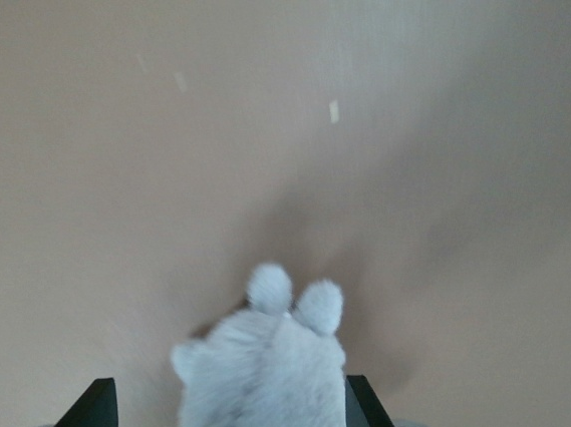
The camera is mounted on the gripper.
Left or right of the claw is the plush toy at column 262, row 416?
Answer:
right
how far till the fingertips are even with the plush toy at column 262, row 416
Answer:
0.5 inches
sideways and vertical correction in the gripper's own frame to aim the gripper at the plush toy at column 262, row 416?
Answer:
right 0.5 inches, down 0.9 inches
